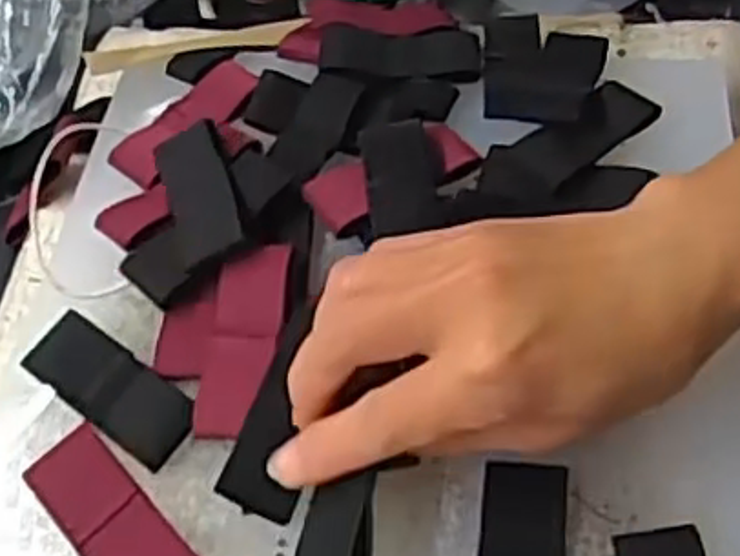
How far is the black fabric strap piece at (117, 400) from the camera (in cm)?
35.1
